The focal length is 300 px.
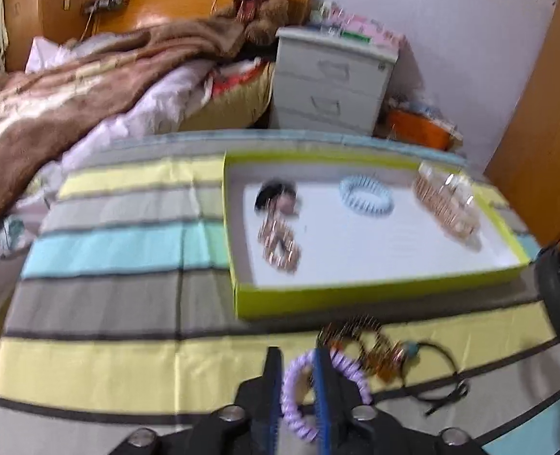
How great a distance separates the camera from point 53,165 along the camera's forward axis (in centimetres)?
39.1

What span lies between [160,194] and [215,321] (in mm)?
146

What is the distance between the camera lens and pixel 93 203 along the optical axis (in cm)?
25.1

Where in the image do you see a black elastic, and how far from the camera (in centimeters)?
(435,372), 16.5 centimeters

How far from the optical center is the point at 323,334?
17.7 cm

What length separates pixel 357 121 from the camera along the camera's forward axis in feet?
3.245

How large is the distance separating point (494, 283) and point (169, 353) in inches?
11.03

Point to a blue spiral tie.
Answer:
[366,196]

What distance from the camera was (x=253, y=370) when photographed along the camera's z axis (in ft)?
0.518

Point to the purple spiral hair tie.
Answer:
[292,407]

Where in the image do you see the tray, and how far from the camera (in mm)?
[373,292], 185 mm

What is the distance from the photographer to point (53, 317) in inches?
6.35

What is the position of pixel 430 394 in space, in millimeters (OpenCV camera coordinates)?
(99, 106, 153)

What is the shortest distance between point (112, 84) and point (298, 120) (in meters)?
0.659

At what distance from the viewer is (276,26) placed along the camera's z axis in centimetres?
94.7

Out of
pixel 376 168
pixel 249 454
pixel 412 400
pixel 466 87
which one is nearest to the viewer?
pixel 249 454

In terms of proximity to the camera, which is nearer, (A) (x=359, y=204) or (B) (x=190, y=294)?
(B) (x=190, y=294)

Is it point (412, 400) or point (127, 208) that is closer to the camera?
point (412, 400)

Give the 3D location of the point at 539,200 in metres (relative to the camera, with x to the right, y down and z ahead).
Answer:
(0.881, -0.144, 0.734)

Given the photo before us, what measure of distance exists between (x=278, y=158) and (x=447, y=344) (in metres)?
0.217

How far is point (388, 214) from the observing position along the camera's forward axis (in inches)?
10.95
